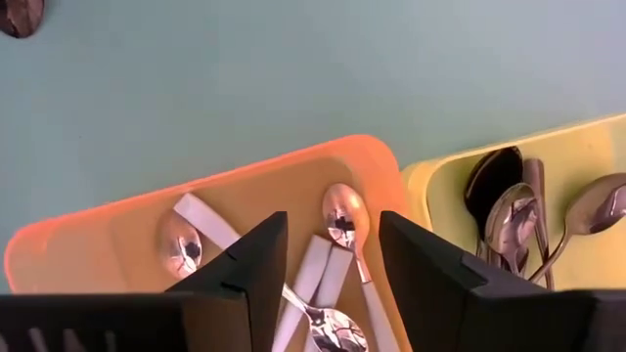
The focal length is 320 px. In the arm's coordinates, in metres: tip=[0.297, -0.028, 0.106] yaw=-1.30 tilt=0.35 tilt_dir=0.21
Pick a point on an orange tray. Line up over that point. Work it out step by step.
Orange tray: at (83, 252)
Spot straight below the gripper: (323, 201)
Offset right in the image ≈ -0.159 m
Offset up in the image ≈ -0.035 m
Image right, in the arm's axes = (cos(yaw), sin(yaw)) = (cos(-1.30), sin(-1.30)) = (0.267, -0.964)
Image up, in the arm's axes = (-sin(yaw), cos(yaw)) = (0.964, 0.267)
Move = offset right × image right + offset up × image up = -0.159 × (0.267, -0.964) + (-0.035) × (0.964, 0.267) = (-0.076, 0.144) m
New position = tip + move = (0.297, -0.028) + (-0.076, 0.144) = (0.221, 0.116) m
Length of the move = √((-0.076)² + 0.144²) = 0.163 m
Lined up to begin with (within 0.02 m)? 0.163 ≥ 0.02, so no
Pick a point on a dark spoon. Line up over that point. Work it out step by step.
Dark spoon: at (18, 29)
Spot straight below the gripper: (323, 201)
Offset right in the image ≈ -0.190 m
Offset up in the image ≈ 0.107 m
Image right, in the arm's axes = (cos(yaw), sin(yaw)) = (cos(-1.30), sin(-1.30)) = (0.267, -0.964)
Image up, in the arm's axes = (-sin(yaw), cos(yaw)) = (0.964, 0.267)
Move = offset right × image right + offset up × image up = -0.190 × (0.267, -0.964) + 0.107 × (0.964, 0.267) = (0.052, 0.212) m
New position = tip + move = (0.297, -0.028) + (0.052, 0.212) = (0.349, 0.184) m
Length of the move = √(0.052² + 0.212²) = 0.218 m
Lined up to begin with (within 0.02 m)? 0.218 ≥ 0.02, so no
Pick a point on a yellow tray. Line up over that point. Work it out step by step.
Yellow tray: at (581, 150)
Spot straight below the gripper: (323, 201)
Offset right in the image ≈ 0.190 m
Offset up in the image ≈ 0.037 m
Image right, in the arm's axes = (cos(yaw), sin(yaw)) = (cos(-1.30), sin(-1.30)) = (0.267, -0.964)
Image up, in the arm's axes = (-sin(yaw), cos(yaw)) = (0.964, 0.267)
Move = offset right × image right + offset up × image up = 0.190 × (0.267, -0.964) + 0.037 × (0.964, 0.267) = (0.086, -0.173) m
New position = tip + move = (0.297, -0.028) + (0.086, -0.173) = (0.383, -0.201) m
Length of the move = √(0.086² + (-0.173)²) = 0.193 m
Lined up to begin with (within 0.02 m)? 0.193 ≥ 0.02, so no
